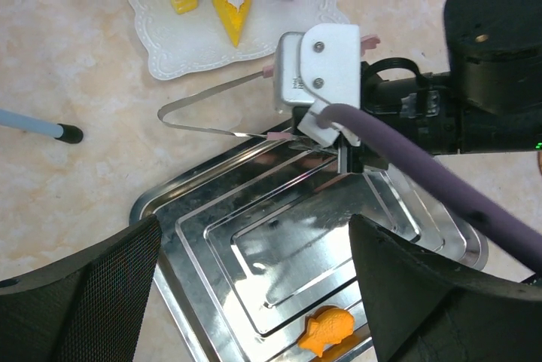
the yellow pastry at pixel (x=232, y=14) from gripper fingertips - 30 cm
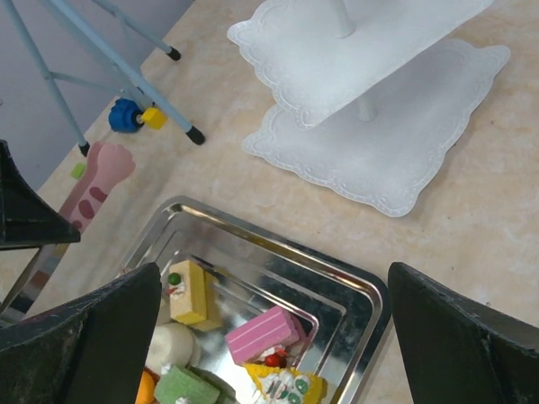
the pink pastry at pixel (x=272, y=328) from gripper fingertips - 24 cm
